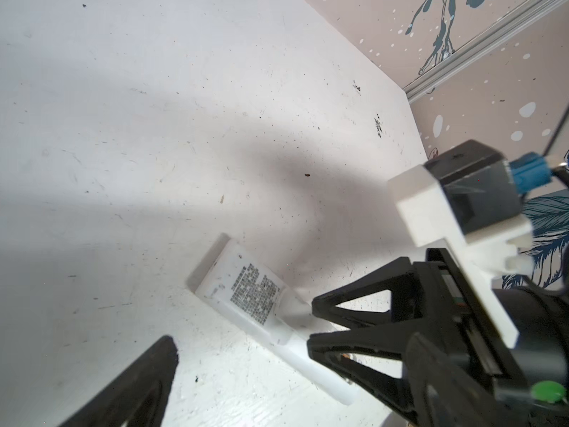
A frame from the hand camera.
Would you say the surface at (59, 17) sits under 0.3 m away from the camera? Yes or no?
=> Yes.
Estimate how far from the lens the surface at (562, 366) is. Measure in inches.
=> About 4.7 in.
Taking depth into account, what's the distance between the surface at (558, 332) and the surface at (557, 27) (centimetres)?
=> About 81.6 cm.
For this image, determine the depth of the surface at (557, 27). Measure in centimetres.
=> About 54.8 cm.
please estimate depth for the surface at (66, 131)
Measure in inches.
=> About 6.3 in.
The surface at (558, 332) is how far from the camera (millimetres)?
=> About 125 mm.
